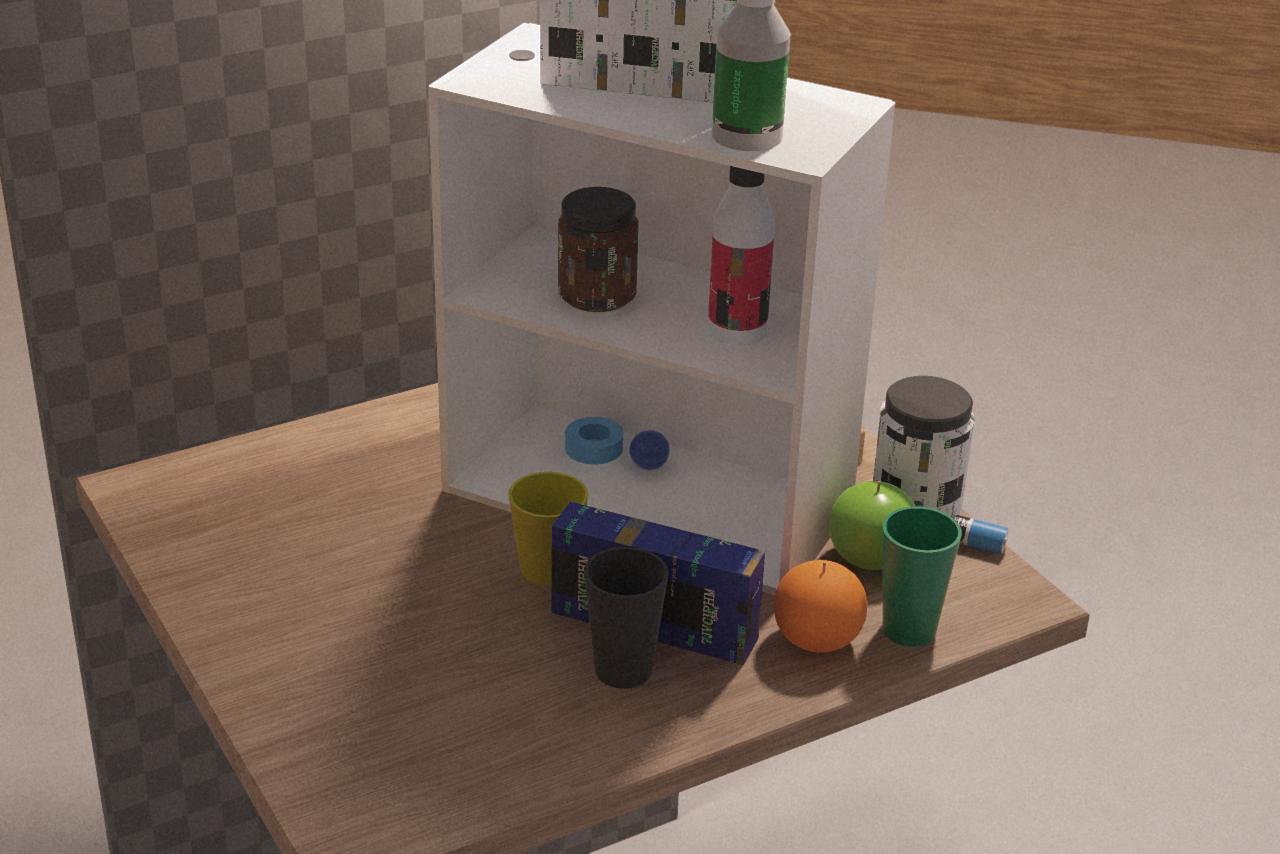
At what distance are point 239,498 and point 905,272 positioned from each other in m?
2.433

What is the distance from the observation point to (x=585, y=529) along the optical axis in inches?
67.90

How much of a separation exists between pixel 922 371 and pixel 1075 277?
1.762 feet

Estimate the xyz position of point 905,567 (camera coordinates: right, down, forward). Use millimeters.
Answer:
(227, 120, 1703)

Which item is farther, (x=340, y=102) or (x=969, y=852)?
(x=969, y=852)

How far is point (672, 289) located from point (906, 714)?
1297 millimetres

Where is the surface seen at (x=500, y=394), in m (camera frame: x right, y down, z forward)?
(-0.139, -0.032, 1.982)

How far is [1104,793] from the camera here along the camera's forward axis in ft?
9.278

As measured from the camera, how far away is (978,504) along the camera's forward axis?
3426 mm

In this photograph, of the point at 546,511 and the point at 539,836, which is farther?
the point at 546,511

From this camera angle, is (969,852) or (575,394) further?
(969,852)

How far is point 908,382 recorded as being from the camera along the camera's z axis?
1.871 meters

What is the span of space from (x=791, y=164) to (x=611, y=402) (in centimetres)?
47.6

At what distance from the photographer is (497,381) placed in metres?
1.968

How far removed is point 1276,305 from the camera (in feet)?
13.299

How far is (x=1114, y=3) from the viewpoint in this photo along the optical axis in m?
4.582

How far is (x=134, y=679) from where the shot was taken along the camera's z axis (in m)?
2.167
